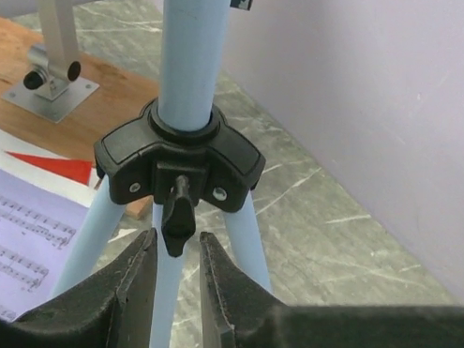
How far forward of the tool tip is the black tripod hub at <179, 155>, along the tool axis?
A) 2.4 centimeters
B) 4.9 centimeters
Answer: A)
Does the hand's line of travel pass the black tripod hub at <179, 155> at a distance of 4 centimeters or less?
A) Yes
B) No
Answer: A)
